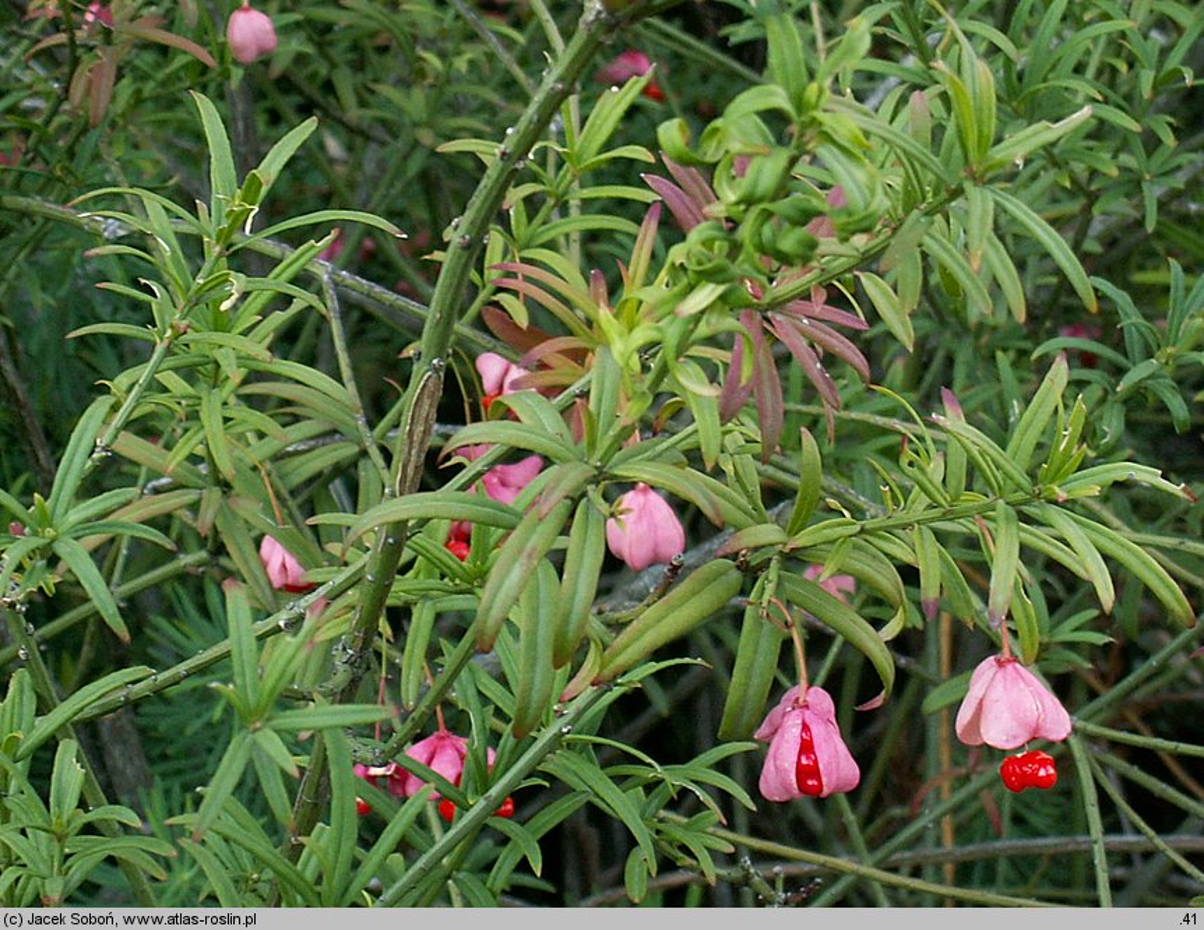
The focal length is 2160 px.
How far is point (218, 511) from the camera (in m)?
0.310
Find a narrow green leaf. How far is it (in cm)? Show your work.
Pixel: (426, 510)
Edge pixels: (306, 521), (510, 507)
Apparent size = √((510 - 306)² + (521 - 507)²) = 204 px
Real size ≈ 2.3 cm
Depth = focal length × real size / apparent size = 2160 × 2.3 / 204 = 24.4 cm
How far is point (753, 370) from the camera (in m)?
0.240
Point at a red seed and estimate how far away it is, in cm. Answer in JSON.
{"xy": [808, 765], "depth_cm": 27.0}
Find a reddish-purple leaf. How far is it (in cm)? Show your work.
Pixel: (768, 398)
Edge pixels: (763, 340), (768, 460)
Apparent size = √((768 - 763)² + (460 - 340)²) = 120 px
Real size ≈ 1.4 cm
Depth = focal length × real size / apparent size = 2160 × 1.4 / 120 = 25.2 cm
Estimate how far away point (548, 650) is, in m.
0.242
